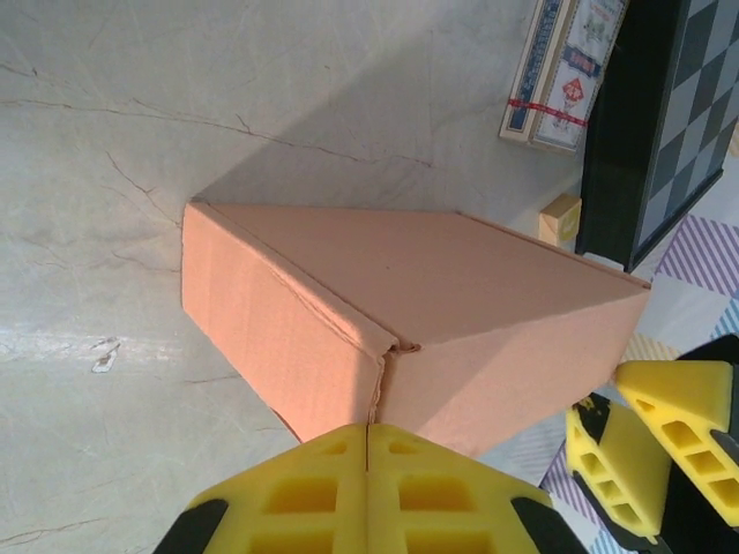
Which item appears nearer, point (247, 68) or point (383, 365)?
point (383, 365)

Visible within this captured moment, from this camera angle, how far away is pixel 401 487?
0.226 ft

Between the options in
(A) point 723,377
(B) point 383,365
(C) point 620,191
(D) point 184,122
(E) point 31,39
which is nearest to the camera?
(B) point 383,365

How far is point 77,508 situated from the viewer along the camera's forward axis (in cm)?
16.9

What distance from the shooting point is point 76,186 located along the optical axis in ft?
0.422

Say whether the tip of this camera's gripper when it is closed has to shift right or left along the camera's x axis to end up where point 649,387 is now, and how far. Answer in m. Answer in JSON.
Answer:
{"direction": "right", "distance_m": 0.110}

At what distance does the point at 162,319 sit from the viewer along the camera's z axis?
6.36 inches

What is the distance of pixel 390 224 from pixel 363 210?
0.76 inches

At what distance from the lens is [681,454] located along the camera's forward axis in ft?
0.553

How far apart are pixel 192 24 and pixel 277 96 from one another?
34 mm

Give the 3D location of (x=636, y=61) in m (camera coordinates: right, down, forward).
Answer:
(0.160, -0.127, 0.262)

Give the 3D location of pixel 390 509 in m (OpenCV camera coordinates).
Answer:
(0.004, 0.031, 0.060)

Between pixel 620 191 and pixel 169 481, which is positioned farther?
pixel 620 191

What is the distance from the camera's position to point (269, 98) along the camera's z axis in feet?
0.509

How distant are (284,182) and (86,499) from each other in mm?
141

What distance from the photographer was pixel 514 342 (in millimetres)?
113

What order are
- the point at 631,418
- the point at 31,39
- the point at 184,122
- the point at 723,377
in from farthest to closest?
the point at 631,418
the point at 723,377
the point at 184,122
the point at 31,39

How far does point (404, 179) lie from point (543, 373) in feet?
0.375

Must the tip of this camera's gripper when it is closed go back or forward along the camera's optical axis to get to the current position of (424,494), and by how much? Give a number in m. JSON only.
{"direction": "back", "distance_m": 0.021}

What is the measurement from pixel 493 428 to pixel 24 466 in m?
0.153

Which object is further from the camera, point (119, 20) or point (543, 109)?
point (543, 109)

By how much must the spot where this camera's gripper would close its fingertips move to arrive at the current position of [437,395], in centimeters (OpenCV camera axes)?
(1.6, -0.9, 0.8)

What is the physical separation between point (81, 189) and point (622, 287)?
181 millimetres

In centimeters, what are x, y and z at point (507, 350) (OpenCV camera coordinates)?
(3.6, 1.8, 11.3)

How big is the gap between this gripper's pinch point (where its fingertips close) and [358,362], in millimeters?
19

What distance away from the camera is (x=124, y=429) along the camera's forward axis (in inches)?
6.65

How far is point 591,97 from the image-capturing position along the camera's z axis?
0.844 feet
